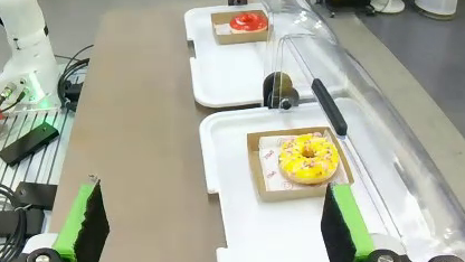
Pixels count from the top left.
Would the yellow donut have to move rightward in the picture to reach its centre?
No.
Is the yellow donut closer to the image's right edge than to its left edge?
Yes.
